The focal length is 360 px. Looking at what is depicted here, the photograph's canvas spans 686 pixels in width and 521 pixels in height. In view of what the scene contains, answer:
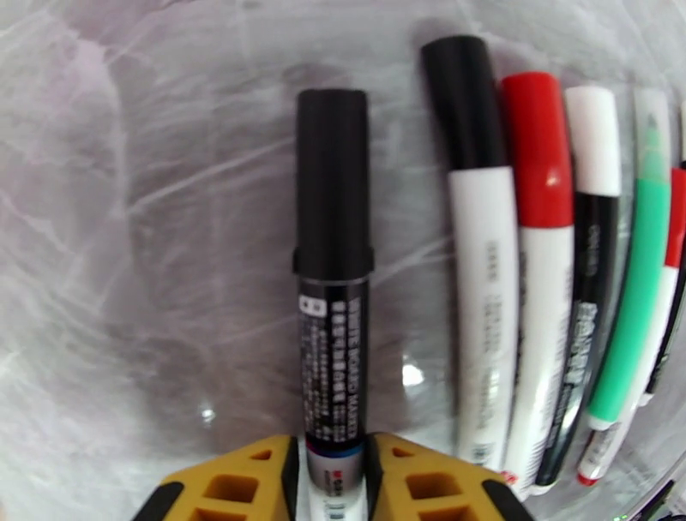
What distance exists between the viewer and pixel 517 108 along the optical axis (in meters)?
0.070

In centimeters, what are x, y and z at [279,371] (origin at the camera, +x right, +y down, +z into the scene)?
(-1.4, 2.5, 8.8)

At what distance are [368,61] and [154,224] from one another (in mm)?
63

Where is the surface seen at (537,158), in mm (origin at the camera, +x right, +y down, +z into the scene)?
(47, -26, 71)

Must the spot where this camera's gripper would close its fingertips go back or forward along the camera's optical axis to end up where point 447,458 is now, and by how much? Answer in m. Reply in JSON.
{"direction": "back", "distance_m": 0.018}

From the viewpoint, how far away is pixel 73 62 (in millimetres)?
61

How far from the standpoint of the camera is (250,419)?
0.091 meters

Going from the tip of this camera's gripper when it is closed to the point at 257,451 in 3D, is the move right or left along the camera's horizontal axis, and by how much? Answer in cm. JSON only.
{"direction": "left", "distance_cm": 2.1}

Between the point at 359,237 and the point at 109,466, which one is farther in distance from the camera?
the point at 109,466

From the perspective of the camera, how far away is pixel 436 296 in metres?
0.089

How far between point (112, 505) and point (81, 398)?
2.17 inches

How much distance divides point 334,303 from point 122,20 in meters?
0.089

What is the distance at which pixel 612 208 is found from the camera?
0.249 ft

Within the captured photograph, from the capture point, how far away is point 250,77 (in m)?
0.071

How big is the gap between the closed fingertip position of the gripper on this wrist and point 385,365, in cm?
2.6

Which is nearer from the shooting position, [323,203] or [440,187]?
[323,203]

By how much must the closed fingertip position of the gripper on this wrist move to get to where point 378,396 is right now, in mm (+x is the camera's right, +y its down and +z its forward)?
(10, -14, 4)

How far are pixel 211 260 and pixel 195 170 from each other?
2.1cm

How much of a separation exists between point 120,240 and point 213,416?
0.053 meters

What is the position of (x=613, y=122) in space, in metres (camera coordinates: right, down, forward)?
(0.080, -0.042, 0.071)

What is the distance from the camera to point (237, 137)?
7.4cm

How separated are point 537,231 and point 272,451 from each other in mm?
83

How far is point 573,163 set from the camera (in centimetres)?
8.4

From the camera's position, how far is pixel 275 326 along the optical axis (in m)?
0.085
